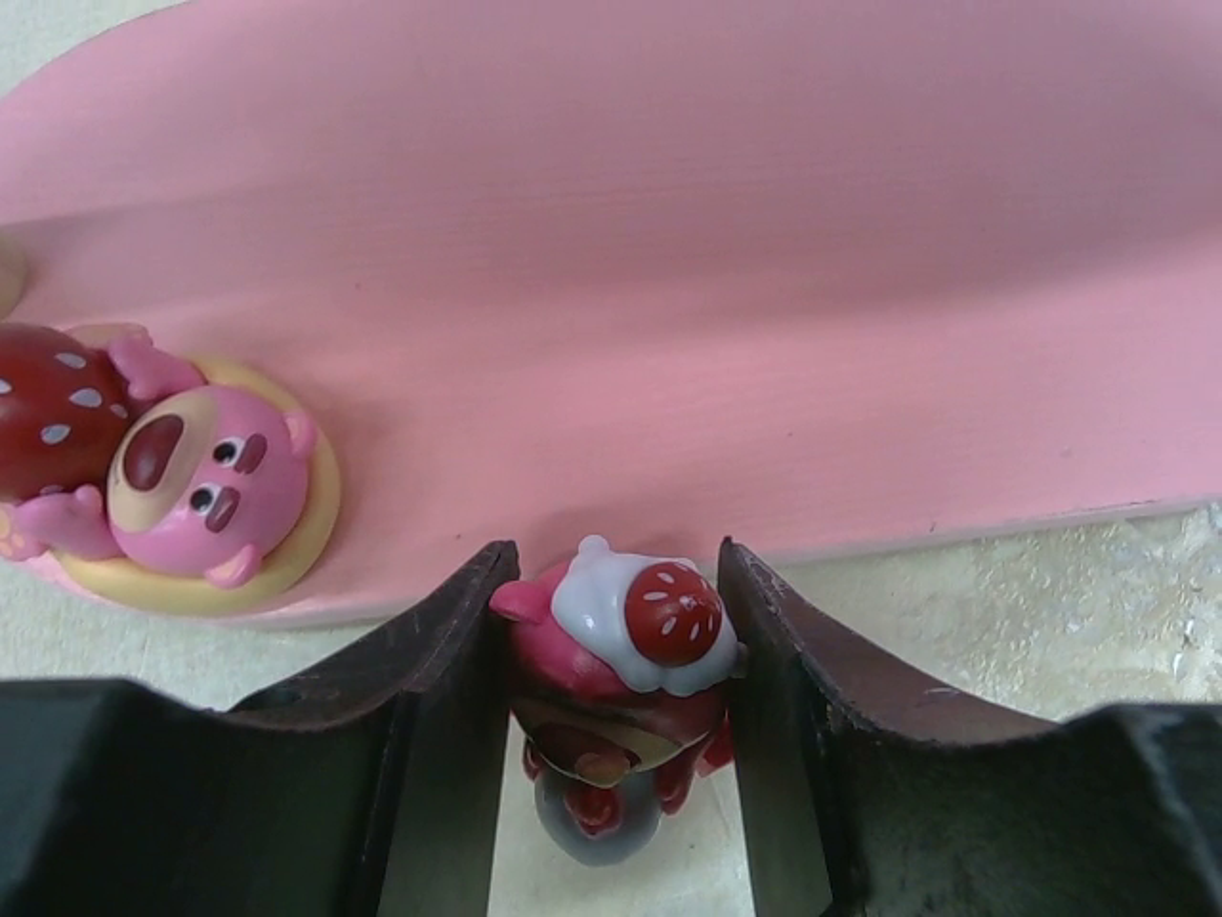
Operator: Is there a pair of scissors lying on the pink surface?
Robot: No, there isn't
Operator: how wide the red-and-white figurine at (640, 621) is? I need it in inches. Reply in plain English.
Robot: Close to 1.4 inches.
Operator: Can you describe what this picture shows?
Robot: Two dark gripper jaws hold a small pink figurine with a white and red top, beside a pink board with a pink bear decoration on its left side.
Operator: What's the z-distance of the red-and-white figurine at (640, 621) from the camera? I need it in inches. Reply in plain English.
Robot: Roughly 4.2 inches from the viewpoint.
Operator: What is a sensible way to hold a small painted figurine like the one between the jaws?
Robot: Gently, without squeezing hard
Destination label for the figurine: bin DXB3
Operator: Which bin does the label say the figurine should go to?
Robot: The figurine should go to bin DXB3.
